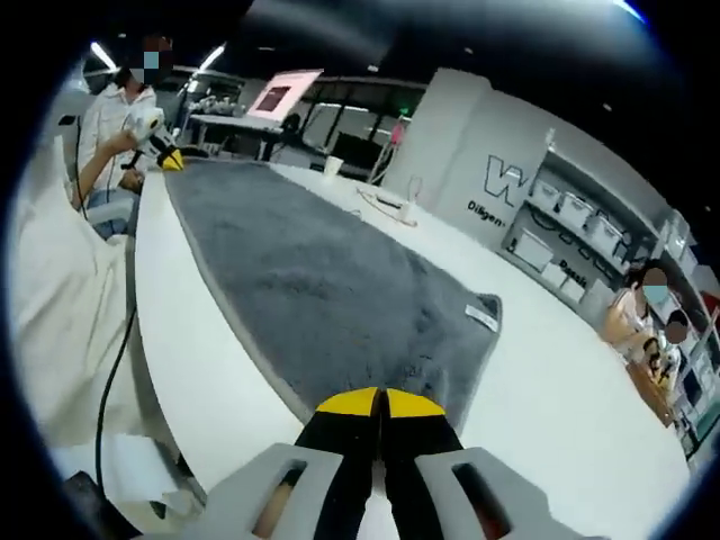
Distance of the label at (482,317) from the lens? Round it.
Relative to the camera, the label at (482,317) sits at a depth of 0.3 m.
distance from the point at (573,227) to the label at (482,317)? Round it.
Straight-line distance, the point at (573,227) to the label at (482,317): 2.0 m.
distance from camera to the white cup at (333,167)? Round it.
The white cup at (333,167) sits 0.9 m from the camera.
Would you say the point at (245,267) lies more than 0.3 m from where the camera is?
no
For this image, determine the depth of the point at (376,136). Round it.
The range from the camera to the point at (376,136) is 3.6 m.
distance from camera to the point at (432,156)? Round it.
Along the camera's viewing axis, the point at (432,156) is 2.5 m out.
